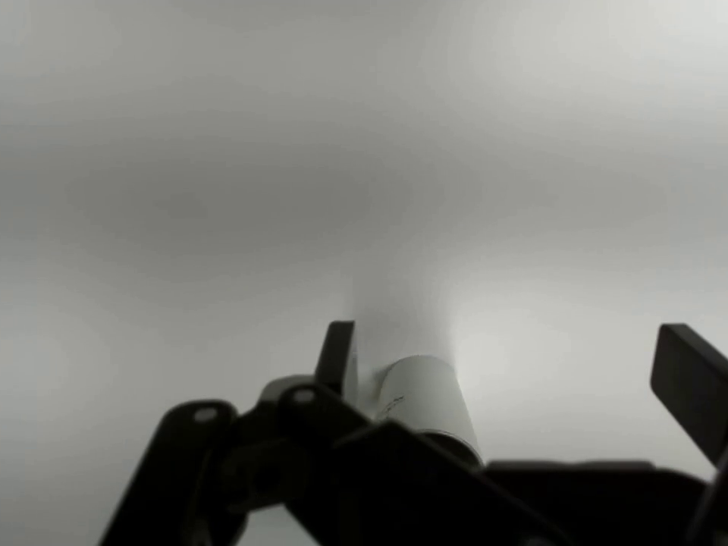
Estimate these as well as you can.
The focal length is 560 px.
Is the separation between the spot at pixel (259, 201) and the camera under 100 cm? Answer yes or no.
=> yes
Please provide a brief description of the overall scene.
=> A black gripper extends over a plain, pale surface that is unevenly lit. A whitish cylindrical object with a dark opening and a small dark marking is partly hidden behind the gripper near the bottom of the image. The remainder of the surface appears empty.
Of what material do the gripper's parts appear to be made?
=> Hard plastic or metal
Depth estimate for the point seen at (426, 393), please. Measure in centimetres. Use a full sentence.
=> The picture puts the point seen at (426, 393) at a depth of 40.3 cm.
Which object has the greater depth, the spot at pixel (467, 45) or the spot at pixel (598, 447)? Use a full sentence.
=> Given the spot at pixel (467, 45) and the spot at pixel (598, 447), the farther one from the lens is the spot at pixel (598, 447).
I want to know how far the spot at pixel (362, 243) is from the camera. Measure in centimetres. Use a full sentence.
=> Looking through the camera, the spot at pixel (362, 243) is about 45.2 cm away.
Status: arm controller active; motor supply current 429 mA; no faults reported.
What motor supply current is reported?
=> 429 mA
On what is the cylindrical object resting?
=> A pale, smooth surface
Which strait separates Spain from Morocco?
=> The Strait of Gibraltar
